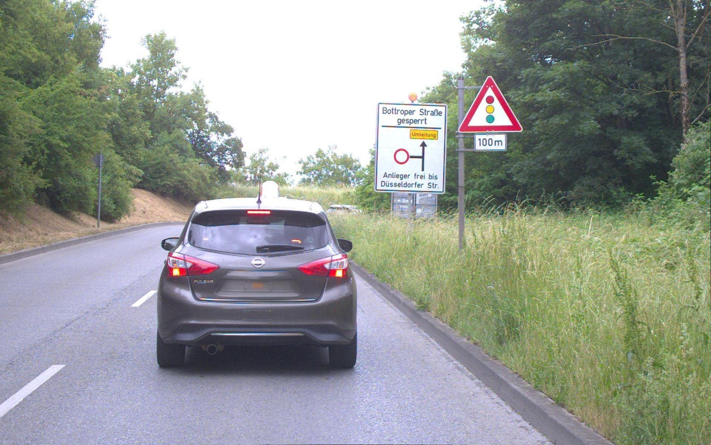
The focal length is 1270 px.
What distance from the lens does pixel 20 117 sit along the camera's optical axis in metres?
33.3

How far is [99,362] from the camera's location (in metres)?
11.8

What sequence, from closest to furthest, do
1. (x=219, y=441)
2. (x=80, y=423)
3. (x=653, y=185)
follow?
(x=219, y=441) → (x=80, y=423) → (x=653, y=185)

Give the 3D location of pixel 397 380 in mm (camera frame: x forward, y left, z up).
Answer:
(10853, -375, -1380)

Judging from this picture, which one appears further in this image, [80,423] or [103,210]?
[103,210]

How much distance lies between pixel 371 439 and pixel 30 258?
67.6 ft

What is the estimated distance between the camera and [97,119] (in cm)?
4054

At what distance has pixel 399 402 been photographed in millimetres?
9599

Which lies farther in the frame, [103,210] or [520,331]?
[103,210]

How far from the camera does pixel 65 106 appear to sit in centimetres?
3928

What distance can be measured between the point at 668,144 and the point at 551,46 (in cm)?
482

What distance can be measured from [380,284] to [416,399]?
524 inches

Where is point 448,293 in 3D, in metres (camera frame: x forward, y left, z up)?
(15.20, -1.14, -0.89)

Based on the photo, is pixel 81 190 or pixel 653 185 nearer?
pixel 653 185

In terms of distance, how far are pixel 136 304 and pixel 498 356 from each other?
8.16 meters

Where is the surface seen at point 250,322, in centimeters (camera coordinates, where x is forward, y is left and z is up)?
(1056, 86, -86)

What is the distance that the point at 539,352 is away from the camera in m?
9.83

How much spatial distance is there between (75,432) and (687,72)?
2994 cm

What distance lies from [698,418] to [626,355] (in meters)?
1.63

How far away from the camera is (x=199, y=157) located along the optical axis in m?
79.2

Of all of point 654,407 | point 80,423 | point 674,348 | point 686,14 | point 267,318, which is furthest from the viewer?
point 686,14

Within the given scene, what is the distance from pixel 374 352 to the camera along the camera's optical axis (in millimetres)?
12875

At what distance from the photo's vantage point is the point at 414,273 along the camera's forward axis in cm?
1944
